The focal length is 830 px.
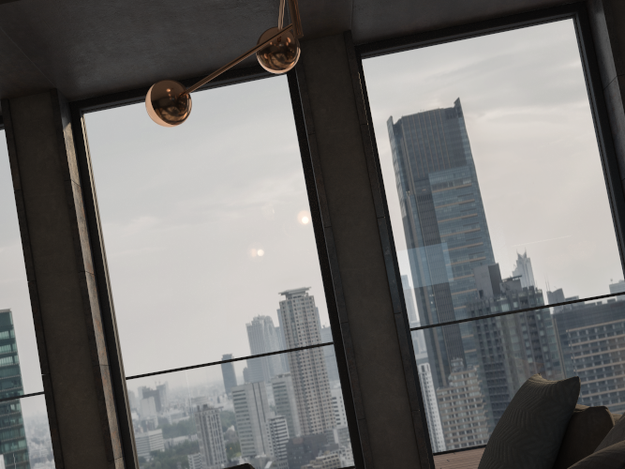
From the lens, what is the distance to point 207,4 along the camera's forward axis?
4.68 meters

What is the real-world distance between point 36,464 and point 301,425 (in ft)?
5.86

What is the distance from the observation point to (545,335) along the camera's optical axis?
17.5 feet

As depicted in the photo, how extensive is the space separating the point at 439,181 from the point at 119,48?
7.14 feet

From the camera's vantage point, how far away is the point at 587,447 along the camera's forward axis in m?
2.37

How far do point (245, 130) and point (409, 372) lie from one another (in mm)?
1935

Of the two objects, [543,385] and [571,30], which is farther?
[571,30]

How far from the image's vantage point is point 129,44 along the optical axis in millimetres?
4976

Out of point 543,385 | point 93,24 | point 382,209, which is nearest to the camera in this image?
point 543,385

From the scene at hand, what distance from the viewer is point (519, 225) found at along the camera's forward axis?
547 centimetres

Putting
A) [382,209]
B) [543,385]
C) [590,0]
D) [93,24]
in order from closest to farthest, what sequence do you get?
[543,385] < [93,24] < [382,209] < [590,0]

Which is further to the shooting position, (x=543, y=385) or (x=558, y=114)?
(x=558, y=114)

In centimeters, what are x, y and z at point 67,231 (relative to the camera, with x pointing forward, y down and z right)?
(525, -2, -156)

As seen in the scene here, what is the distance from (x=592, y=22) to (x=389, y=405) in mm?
2771

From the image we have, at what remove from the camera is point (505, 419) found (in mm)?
2723

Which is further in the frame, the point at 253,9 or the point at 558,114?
the point at 558,114

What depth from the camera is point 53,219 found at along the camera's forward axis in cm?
527

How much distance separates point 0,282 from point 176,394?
142cm

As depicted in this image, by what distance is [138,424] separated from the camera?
17.4ft

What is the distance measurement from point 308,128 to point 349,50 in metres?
0.55

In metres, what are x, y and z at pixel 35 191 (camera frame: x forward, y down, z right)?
(5.30, -0.28, -1.79)

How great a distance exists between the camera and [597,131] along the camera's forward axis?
18.2 ft

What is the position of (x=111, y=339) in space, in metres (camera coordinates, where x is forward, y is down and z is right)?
(5.36, 0.68, -1.33)
